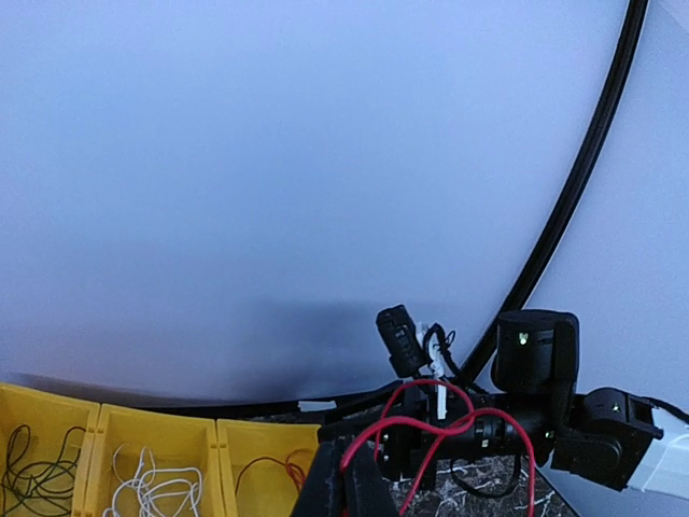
Query: Find the distance between pixel [165, 59] and pixel [470, 140].
(A) 76 centimeters (B) 37 centimeters (C) 154 centimeters
Result: B
Query: Tell me the distance from the viewpoint to pixel [165, 59].
(A) 15 centimeters (B) 25 centimeters
Result: B
Query: So is pixel [505, 308] further from the camera than 30 centimeters, would you say?
(A) No (B) Yes
Result: B
Query: camera to pixel [537, 26] distance pls
(A) 68 centimeters (B) 23 centimeters (C) 39 centimeters
Result: C
Query: So how far away from us is pixel [452, 253] in this picture?
(A) 14 centimeters (B) 27 centimeters (C) 54 centimeters (D) 106 centimeters
Result: C
Query: Estimate the true distance between pixel [356, 372] and pixel [505, 308].
(A) 12 centimeters (B) 20 centimeters (C) 34 centimeters (D) 7 centimeters
Result: C
